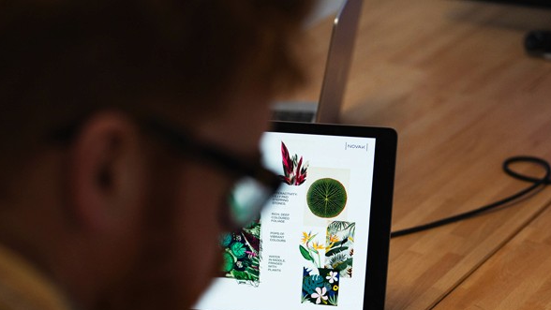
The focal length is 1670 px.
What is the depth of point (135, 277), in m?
1.124
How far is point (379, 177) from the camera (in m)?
1.643
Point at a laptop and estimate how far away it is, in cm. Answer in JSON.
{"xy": [290, 300], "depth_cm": 166.5}
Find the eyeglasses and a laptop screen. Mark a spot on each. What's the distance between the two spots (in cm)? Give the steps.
Eyeglasses: pixel (231, 164), depth ≈ 111.5 cm
Laptop screen: pixel (314, 232), depth ≈ 164.9 cm
Difference across the image ≈ 9.2 cm
Depth difference = 164.9 - 111.5 = 53.4 cm
Total distance = sqrt(difference across the image^2 + depth difference^2) = sqrt(9.2^2 + 53.4^2) = 54.2 cm
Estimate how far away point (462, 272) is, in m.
1.863
